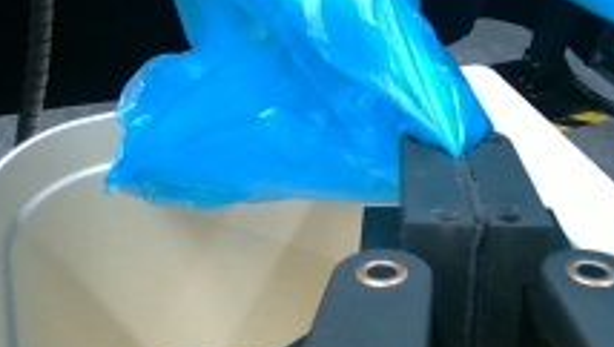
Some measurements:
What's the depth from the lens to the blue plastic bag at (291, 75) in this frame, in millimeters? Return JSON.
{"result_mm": 126}
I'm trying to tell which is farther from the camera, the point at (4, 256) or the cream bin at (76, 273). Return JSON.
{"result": "cream bin at (76, 273)"}
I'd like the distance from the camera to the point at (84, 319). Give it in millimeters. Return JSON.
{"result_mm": 277}
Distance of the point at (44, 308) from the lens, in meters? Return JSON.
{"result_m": 0.243}
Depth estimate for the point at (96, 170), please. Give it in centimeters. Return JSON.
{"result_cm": 24.7}
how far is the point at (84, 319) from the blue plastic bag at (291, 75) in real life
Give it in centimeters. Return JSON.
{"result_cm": 19.2}
